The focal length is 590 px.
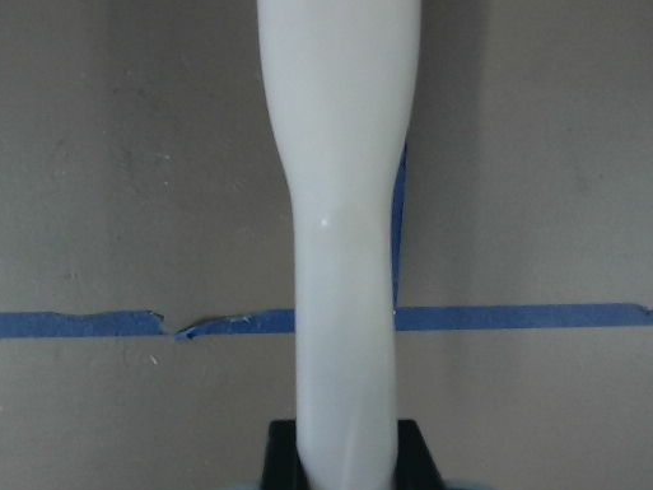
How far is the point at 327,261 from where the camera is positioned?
0.467ft

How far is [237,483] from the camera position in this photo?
238mm

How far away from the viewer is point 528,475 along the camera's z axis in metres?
0.256

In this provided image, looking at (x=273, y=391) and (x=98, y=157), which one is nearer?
(x=98, y=157)

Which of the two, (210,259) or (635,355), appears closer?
(210,259)

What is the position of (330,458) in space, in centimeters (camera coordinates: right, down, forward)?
(0.1, 4.9, 13.6)

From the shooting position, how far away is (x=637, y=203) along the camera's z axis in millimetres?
227

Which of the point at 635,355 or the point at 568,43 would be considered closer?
the point at 568,43

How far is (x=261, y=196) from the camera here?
208 millimetres

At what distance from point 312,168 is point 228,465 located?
145mm

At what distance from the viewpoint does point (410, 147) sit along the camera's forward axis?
8.25 inches

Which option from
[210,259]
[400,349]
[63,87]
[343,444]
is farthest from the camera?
[400,349]

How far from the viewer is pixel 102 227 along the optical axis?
0.667 feet

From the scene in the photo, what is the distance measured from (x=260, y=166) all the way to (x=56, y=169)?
0.226ft

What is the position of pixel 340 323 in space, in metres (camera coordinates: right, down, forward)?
(0.003, 0.019, 0.140)

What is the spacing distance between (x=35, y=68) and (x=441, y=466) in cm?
21.6

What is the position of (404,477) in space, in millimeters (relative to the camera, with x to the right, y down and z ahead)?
(18, 53, 135)

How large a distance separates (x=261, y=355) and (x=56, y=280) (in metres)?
0.079

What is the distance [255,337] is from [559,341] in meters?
0.122

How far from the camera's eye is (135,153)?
198mm

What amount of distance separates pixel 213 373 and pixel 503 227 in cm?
12.3

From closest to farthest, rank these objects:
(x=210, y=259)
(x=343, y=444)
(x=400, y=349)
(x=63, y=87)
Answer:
(x=343, y=444) < (x=63, y=87) < (x=210, y=259) < (x=400, y=349)

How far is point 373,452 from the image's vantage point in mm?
137
